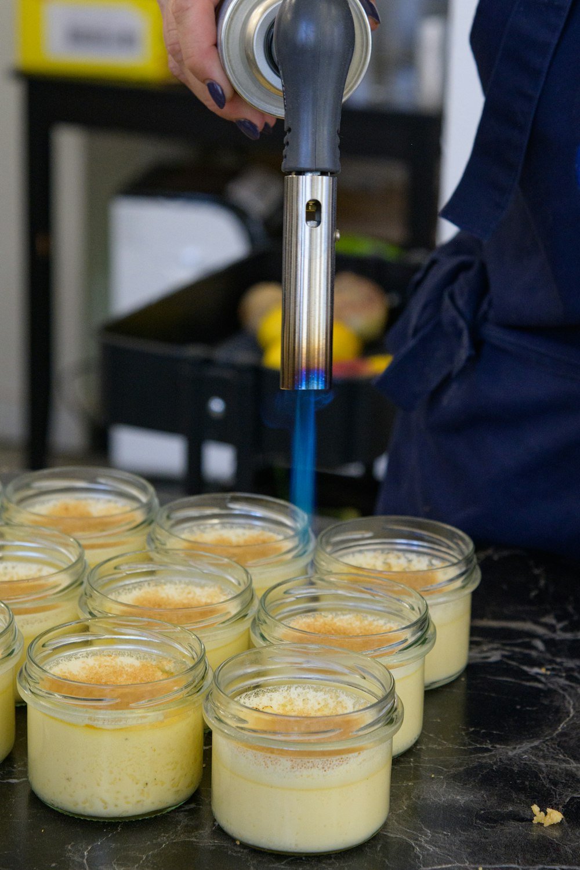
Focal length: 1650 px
- the glass jar at 301,746 width (real): 3 inches.
- grip width for the torch nozzle: 1 inch.
- object length the torch nozzle: 4 inches.
